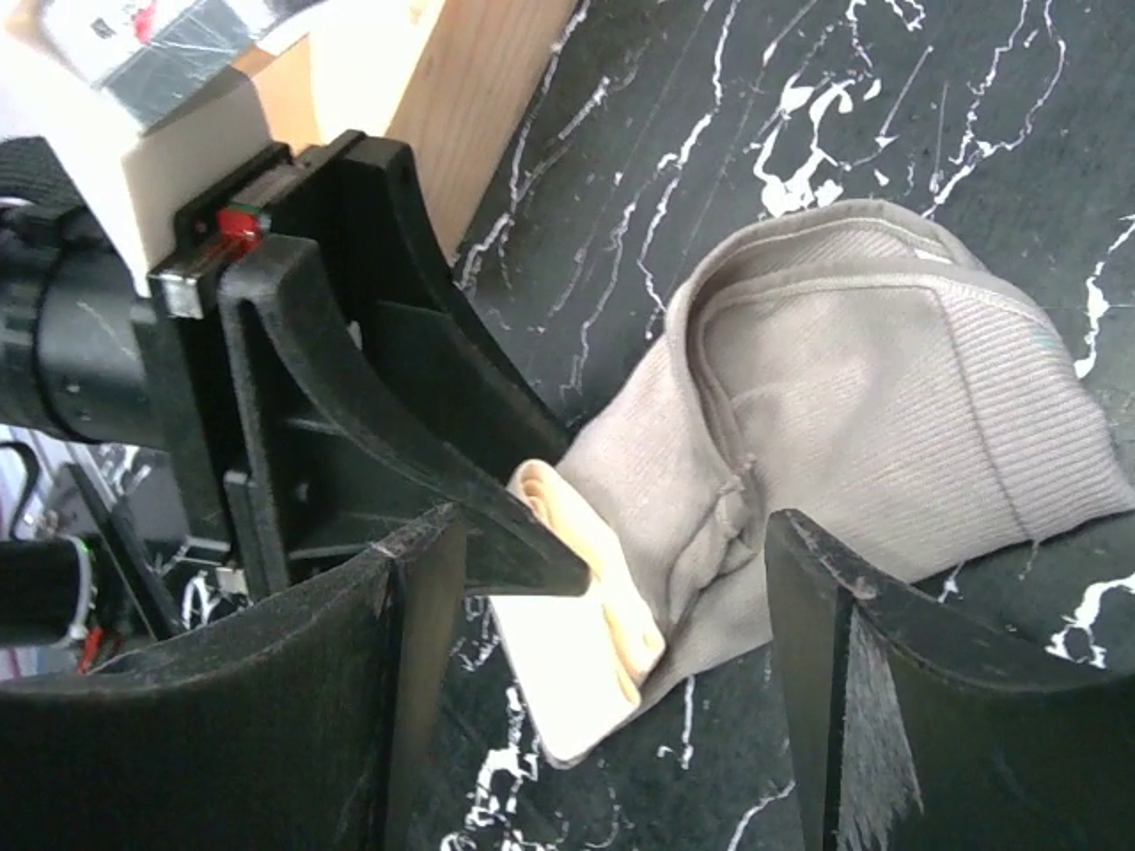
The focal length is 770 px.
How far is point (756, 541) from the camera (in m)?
0.21
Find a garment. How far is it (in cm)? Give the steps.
Location: (852, 390)
Edges: (596, 509), (1049, 322)
Span in pixels = √((1049 − 596)² + (509 − 322)²) = 490 px
True span ≈ 12.3 cm
Distance from the camera = focal length × true span / span in pixels = 770 × 12.3 / 490 = 19.3 cm
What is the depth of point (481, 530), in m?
0.20
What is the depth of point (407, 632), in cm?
11.3
